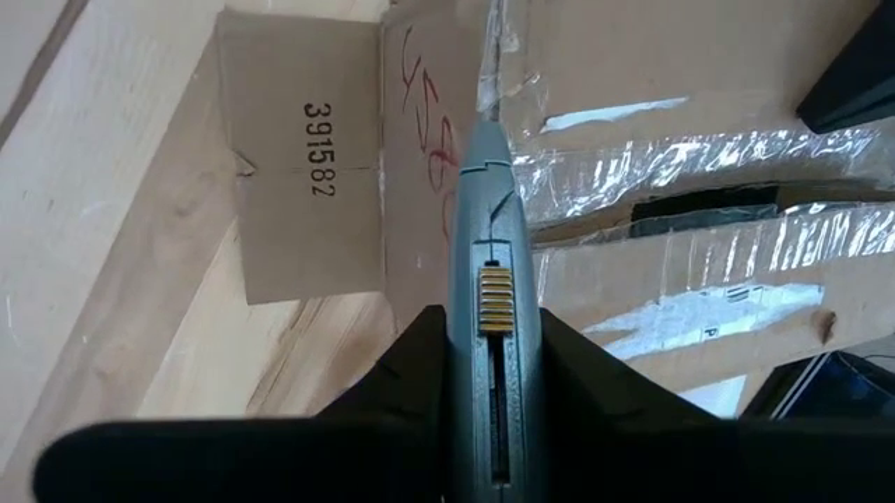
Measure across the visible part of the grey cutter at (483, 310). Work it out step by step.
True size: about 1.7 cm
Endpoints: (445, 311), (539, 309)
Size in the image = sqrt((539 - 445)^2 + (311 - 309)^2) = 94 px
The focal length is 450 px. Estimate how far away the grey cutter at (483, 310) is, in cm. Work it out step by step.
Distance from the camera = focal length * true size / size in the image = 450 * 1.7 / 94 = 8.1 cm
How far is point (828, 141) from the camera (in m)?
0.190
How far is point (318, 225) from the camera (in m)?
0.250
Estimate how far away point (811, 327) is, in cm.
22.2
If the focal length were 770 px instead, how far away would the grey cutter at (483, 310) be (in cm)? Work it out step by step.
Distance from the camera = focal length * true size / size in the image = 770 * 1.7 / 94 = 13.9 cm
